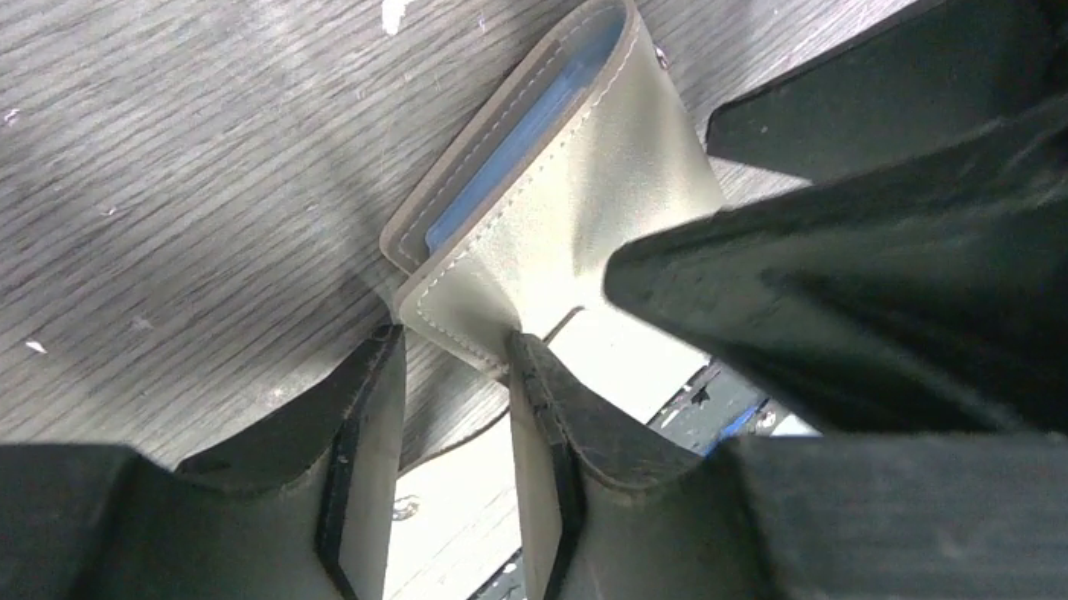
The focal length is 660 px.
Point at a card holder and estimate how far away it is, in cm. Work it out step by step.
Position in the image: (570, 174)
Edges: (463, 358), (681, 105)
Size in pixels = sqrt((681 - 463)**2 + (358 - 105)**2) = 334 px
Physical size ~ 7.4 cm
Depth = focal length * physical size / size in pixels = 660 * 7.4 / 334 = 14.6 cm
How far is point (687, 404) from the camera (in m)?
0.275
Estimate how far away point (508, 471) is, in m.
0.209
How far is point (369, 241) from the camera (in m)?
0.136
